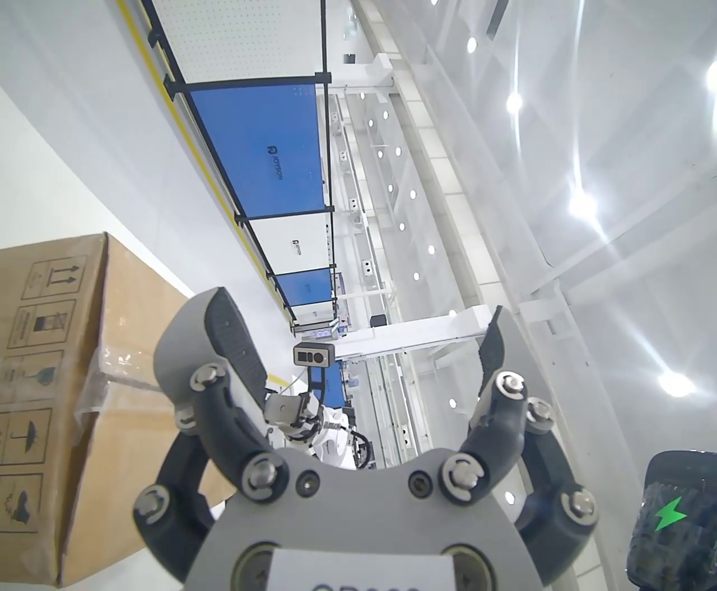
Question: From where this photo was taken, how far away is the spot at pixel x=247, y=130 (feet)?
Answer: 7.3 ft

Question: Which is farther from the spot the photo was taken from, the spot at pixel x=343, y=249 or the spot at pixel x=259, y=228?
Answer: the spot at pixel x=343, y=249

Question: What's the depth of the spot at pixel x=359, y=179 in this frame (feet)?
Answer: 30.6 ft

Question: the spot at pixel x=306, y=292 further from lens than the spot at pixel x=237, y=288
Answer: yes

